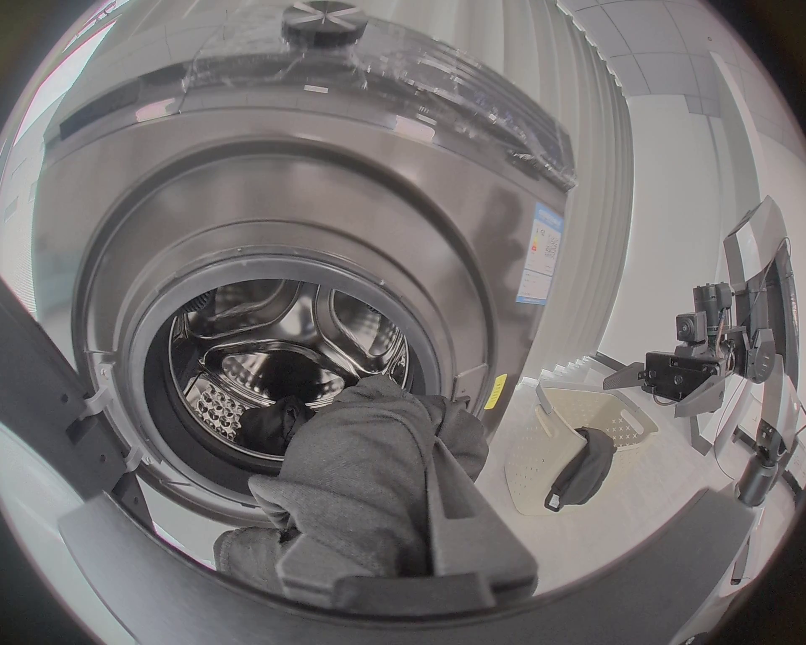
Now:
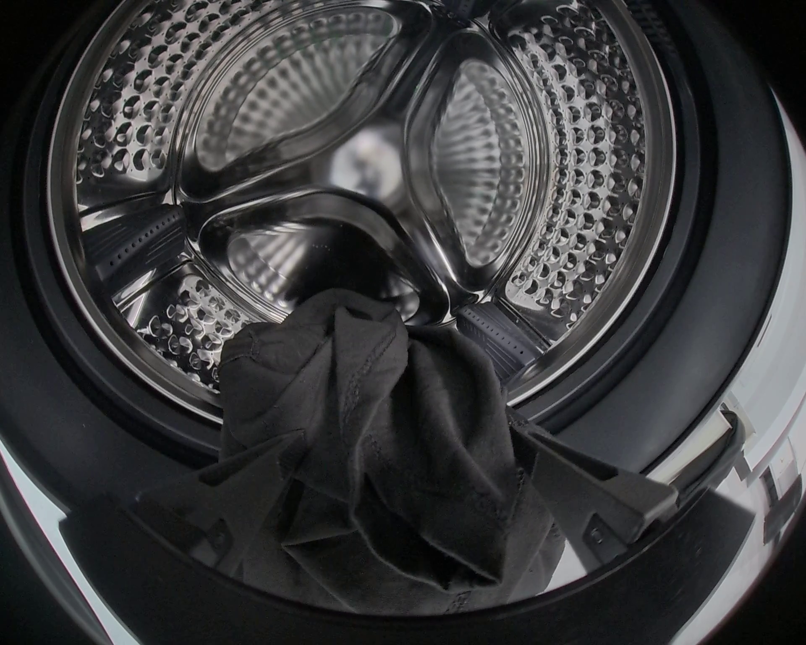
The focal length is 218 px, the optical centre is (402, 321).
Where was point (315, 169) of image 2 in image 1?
[265, 331]
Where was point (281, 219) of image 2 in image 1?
[250, 351]
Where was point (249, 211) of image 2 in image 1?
[232, 346]
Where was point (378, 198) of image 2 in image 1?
[303, 339]
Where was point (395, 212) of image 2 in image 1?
[313, 343]
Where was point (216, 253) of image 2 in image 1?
[213, 368]
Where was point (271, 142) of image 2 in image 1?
[240, 311]
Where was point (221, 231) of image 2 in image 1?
[215, 356]
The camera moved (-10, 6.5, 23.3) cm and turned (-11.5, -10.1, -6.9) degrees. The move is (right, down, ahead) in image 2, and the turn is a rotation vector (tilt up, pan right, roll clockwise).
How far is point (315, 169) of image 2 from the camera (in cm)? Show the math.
Same point in image 1: (265, 331)
Lens distortion: too large to triangulate
Depth by eye: about 19.0 cm
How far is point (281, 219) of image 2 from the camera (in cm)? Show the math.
Same point in image 1: (250, 351)
Lens distortion: too large to triangulate
Depth by eye: about 23.1 cm
